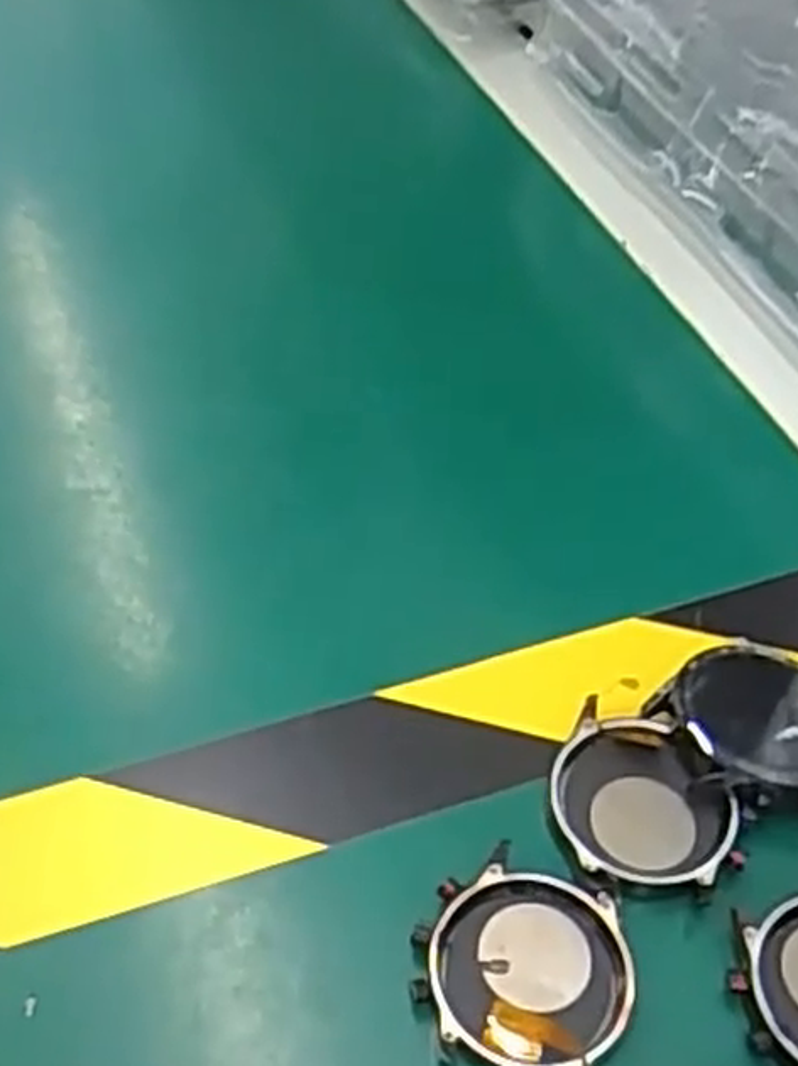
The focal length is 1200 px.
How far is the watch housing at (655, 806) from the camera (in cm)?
29.2
